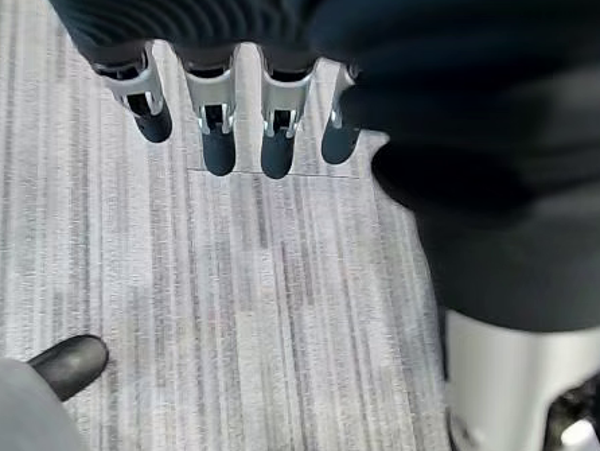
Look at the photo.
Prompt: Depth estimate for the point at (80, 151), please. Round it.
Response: Looks like 0.59 meters.

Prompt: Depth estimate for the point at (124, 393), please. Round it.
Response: Looks like 0.52 meters.

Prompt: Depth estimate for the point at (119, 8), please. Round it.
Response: Looks like 0.08 meters.

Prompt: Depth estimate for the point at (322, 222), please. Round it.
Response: Looks like 0.69 meters.

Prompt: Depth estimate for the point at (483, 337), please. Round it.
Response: Looks like 0.08 meters.

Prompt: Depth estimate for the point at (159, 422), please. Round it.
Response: Looks like 0.52 meters.

